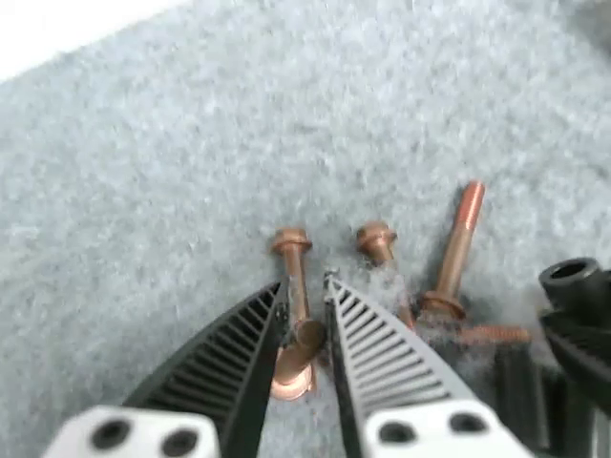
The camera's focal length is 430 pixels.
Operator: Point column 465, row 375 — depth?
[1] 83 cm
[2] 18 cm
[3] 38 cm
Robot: 2
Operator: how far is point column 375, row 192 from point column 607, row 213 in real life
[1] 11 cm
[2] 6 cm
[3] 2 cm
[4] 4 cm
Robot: 1
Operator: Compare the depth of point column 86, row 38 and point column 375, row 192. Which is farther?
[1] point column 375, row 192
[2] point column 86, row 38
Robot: 2
